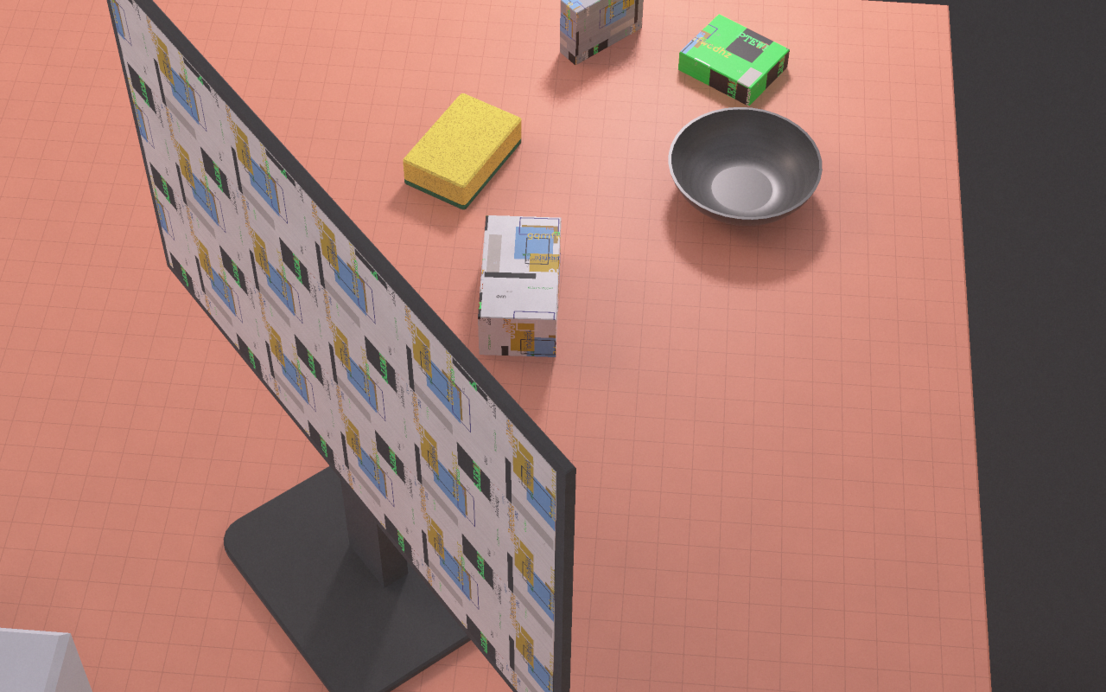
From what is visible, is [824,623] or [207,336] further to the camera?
[207,336]

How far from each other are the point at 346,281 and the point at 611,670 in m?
0.49

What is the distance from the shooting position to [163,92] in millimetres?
1485

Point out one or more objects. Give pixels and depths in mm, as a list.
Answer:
- box [734, 60]: 2074 mm

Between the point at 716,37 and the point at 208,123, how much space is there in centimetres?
81.0

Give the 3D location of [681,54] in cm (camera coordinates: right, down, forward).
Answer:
(13.7, -31.0, 208.4)

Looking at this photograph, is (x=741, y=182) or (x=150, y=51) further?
(x=741, y=182)

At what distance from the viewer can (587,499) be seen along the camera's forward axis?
1762 mm

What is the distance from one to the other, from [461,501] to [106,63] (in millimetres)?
947

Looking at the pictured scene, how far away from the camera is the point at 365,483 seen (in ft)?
5.07

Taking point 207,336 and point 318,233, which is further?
point 207,336

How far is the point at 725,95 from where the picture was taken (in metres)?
2.08

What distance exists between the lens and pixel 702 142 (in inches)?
79.09

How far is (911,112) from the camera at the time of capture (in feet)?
6.78

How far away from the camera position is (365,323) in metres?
1.35

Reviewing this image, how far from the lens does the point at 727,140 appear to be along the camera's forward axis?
201.8cm

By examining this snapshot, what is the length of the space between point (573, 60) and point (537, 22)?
3.04 inches

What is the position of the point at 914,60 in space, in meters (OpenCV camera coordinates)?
(0.391, -0.308, 2.115)
